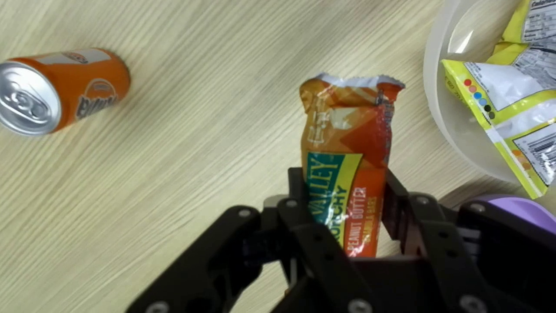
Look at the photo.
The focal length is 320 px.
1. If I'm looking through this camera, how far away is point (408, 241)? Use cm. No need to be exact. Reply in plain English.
Roughly 12 centimeters from the viewpoint.
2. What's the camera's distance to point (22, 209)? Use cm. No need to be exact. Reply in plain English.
Roughly 38 centimeters.
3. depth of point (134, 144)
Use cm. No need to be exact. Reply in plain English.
Approximately 35 centimeters.
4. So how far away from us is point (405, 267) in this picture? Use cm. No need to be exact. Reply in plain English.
It's about 9 centimeters away.
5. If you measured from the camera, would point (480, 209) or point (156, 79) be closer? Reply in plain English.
Closer: point (480, 209)
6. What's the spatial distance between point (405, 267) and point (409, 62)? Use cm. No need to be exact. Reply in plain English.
26 centimeters
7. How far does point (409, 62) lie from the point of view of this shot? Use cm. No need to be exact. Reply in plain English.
That's 31 centimeters.
